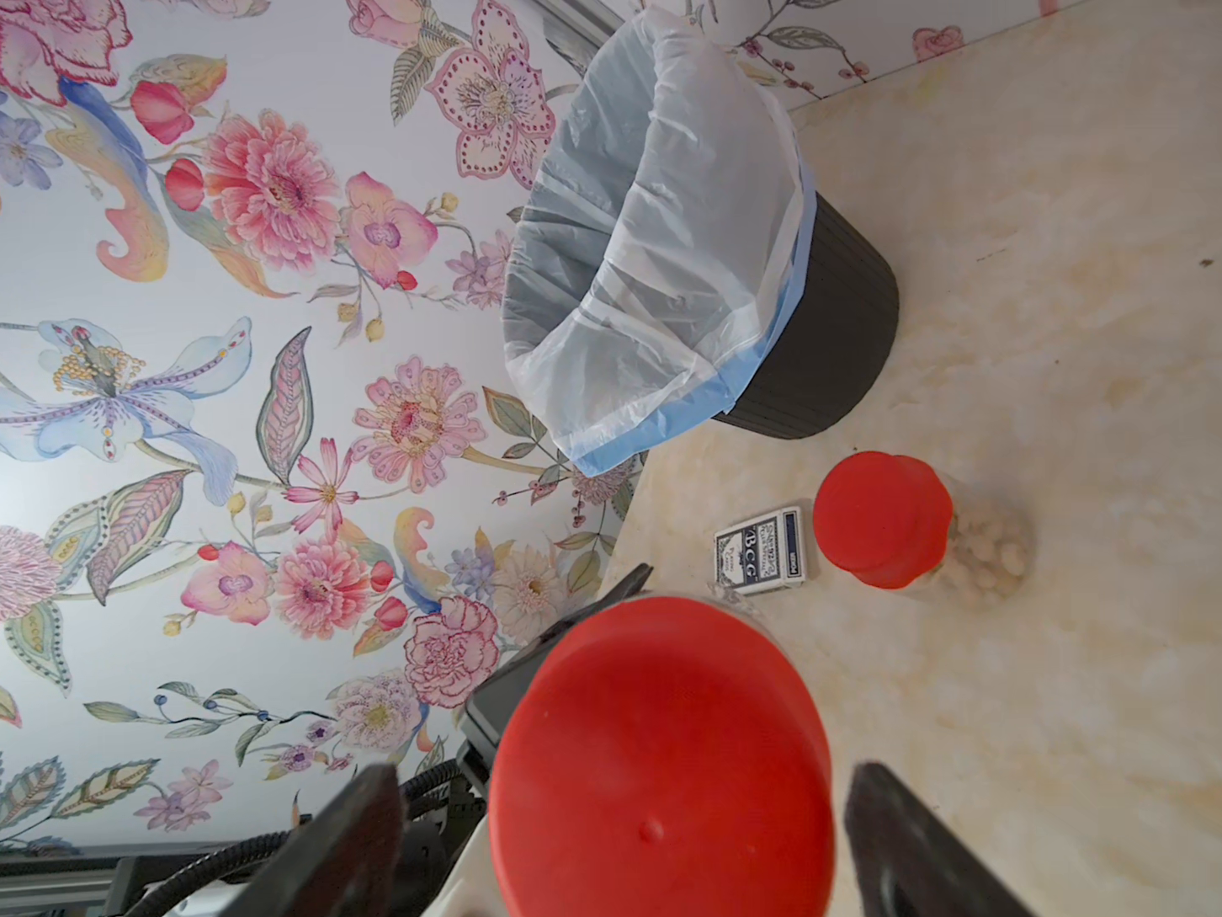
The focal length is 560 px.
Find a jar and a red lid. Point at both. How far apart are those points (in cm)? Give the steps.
Jar: at (923, 538), depth ~ 29.2 cm
Red lid: at (660, 787), depth ~ 9.6 cm
Difference across the image ~ 15.1 cm
Depth difference = 29.2 - 9.6 = 19.6 cm
Distance = sqrt(difference across the image**2 + depth difference**2) = sqrt(15.1**2 + 19.6**2) = 24.7 cm
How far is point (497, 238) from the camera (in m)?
0.67
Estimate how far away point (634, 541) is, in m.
0.74
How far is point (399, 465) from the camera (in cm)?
69.2
